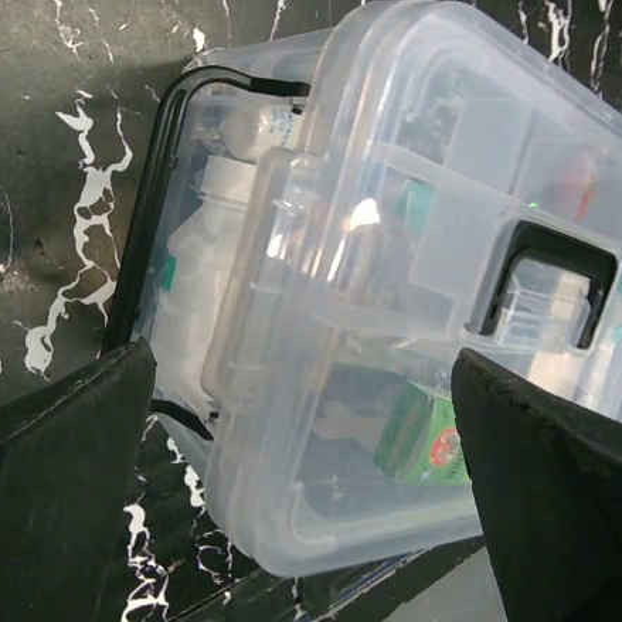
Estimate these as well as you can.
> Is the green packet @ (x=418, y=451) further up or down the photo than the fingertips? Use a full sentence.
The green packet @ (x=418, y=451) is further down in the photo.
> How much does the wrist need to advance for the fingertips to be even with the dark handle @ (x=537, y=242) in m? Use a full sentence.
For the fingertips to be even with the dark handle @ (x=537, y=242), the arm must advance 0.051m.
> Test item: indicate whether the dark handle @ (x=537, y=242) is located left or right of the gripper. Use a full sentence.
Relative to my fingers, the dark handle @ (x=537, y=242) is on my right.
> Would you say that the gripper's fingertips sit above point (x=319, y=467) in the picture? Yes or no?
Yes.
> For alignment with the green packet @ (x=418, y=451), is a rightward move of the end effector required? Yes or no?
yes
